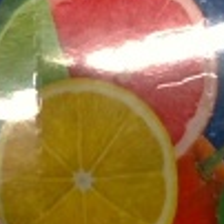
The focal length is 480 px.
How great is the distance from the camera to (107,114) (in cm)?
7.8

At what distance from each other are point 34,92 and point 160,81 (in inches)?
0.82

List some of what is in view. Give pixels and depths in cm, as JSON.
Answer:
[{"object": "box", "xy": [125, 27], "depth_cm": 8.1}]

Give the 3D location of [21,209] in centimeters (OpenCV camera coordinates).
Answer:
(-1.5, 1.6, 7.6)

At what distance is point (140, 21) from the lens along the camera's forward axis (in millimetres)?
81

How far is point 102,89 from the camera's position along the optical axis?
0.259ft

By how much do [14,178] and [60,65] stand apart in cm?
2.0

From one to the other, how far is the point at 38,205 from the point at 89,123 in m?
0.015

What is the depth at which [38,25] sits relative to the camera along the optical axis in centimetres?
7.9

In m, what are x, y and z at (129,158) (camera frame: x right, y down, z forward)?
(0.003, 0.007, 0.078)

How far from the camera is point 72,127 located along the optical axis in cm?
7.8

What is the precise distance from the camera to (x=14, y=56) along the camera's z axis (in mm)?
78

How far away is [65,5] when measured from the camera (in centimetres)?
8.1

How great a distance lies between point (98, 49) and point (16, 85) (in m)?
0.015

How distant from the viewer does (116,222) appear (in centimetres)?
7.8
